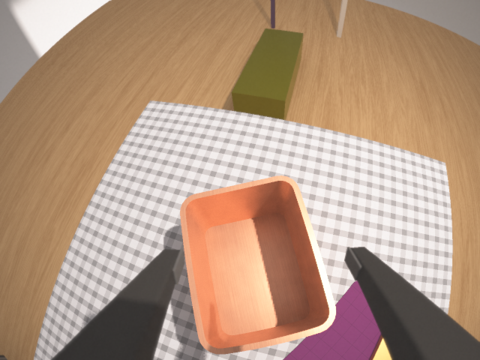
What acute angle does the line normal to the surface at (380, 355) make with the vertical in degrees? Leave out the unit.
1
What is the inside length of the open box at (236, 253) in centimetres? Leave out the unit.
15.7
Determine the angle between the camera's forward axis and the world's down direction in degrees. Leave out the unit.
29
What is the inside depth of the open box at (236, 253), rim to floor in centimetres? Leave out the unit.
9.9
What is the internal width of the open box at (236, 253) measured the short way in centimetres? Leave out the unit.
11.9
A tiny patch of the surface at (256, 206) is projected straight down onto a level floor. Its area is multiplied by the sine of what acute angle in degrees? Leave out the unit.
0
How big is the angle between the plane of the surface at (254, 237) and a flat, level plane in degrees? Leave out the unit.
0
